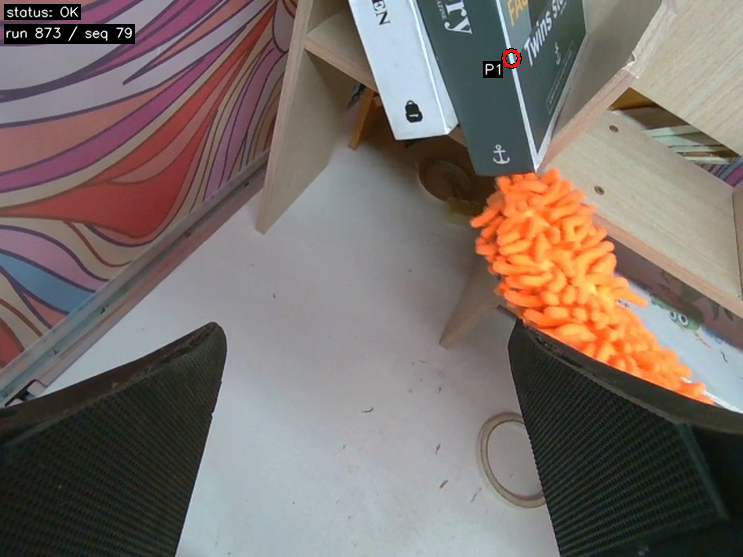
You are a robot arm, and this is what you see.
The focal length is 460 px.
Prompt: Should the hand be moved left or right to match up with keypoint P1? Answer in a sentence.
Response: To line up with keypoint P1, the gripper must shift right.

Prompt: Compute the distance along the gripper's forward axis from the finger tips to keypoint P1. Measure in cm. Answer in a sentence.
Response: Along where the gripper points, the separation between its tips and keypoint P1 is 15.4 centimetres.

